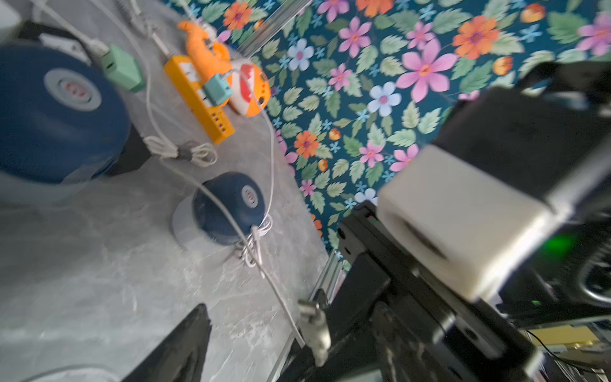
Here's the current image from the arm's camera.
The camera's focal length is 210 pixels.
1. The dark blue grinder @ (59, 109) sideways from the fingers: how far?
Left 15.9 cm.
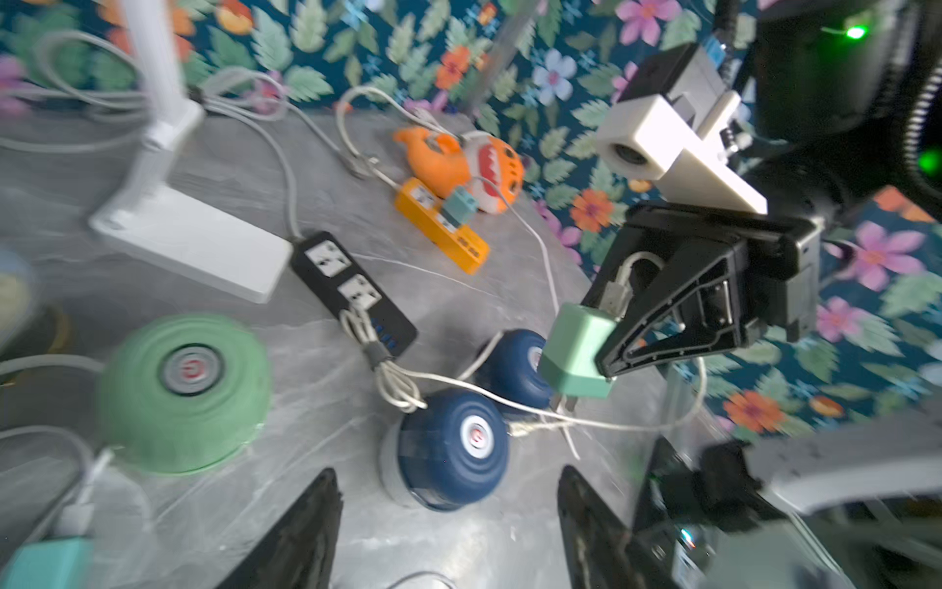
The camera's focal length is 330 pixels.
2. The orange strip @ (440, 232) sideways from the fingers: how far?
Left 2.2 cm.
